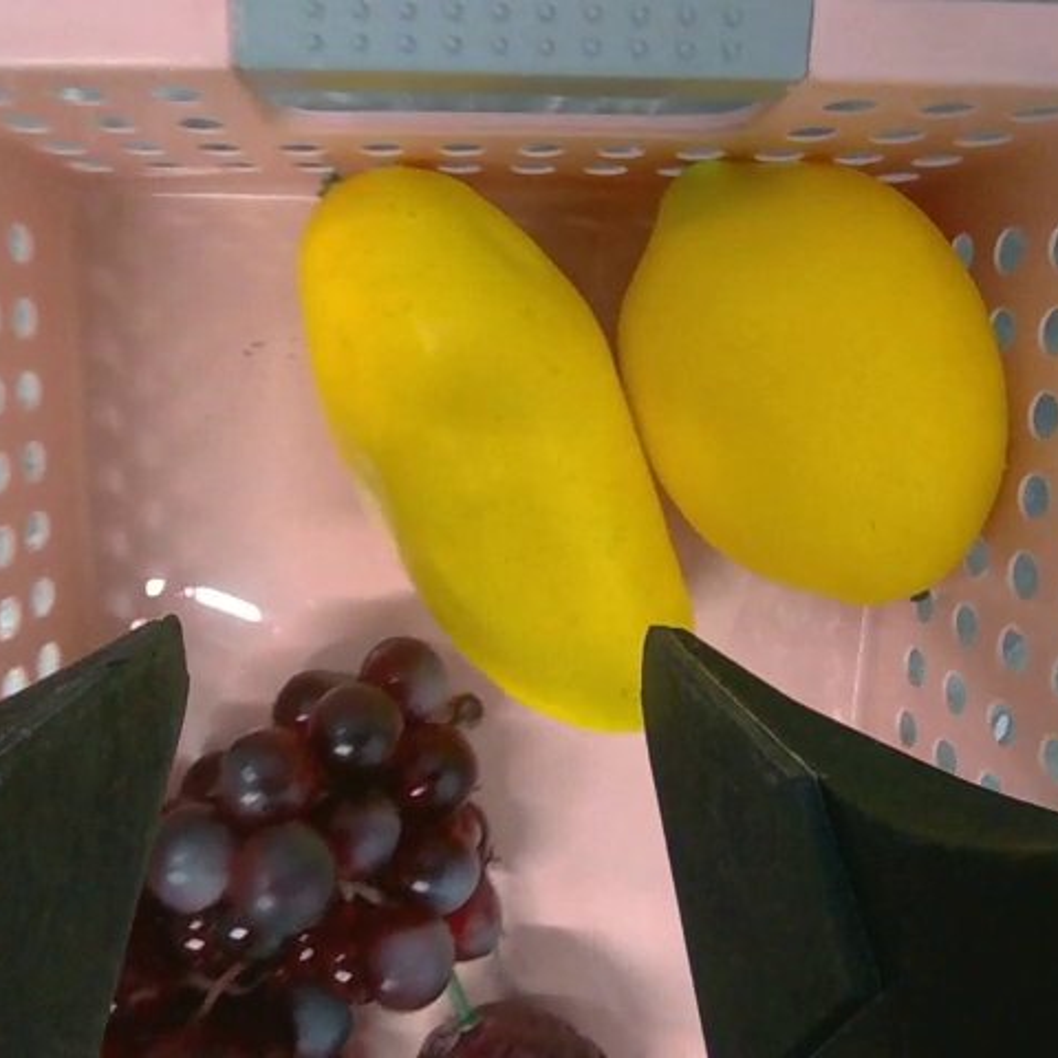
Is the rounder yellow fruit at [807, 351] the wrong answer to 'which is more to the left in this image, the rounder yellow fruit at [807, 351] or the long yellow fruit at [463, 364]?'
Return JSON.
Answer:
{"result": "yes"}
With zero at the image's left edge, would a horizontal ruler reading at the rounder yellow fruit at [807, 351] exceed one at the long yellow fruit at [463, 364]? Return JSON.
Answer:
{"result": "yes"}
